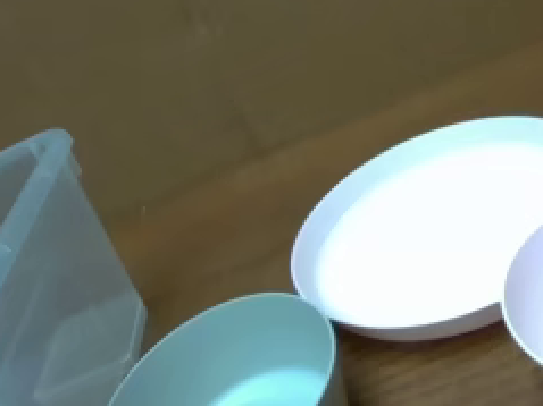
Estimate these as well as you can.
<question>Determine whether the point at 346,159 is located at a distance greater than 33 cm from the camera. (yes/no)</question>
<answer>Yes</answer>
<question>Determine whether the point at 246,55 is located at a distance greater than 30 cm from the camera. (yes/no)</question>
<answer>Yes</answer>
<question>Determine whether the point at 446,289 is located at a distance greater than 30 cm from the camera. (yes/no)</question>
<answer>Yes</answer>
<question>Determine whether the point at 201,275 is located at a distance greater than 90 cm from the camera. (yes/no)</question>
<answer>No</answer>
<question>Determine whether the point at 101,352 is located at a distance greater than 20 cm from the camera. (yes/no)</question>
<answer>Yes</answer>
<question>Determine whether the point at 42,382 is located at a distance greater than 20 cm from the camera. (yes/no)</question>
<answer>Yes</answer>
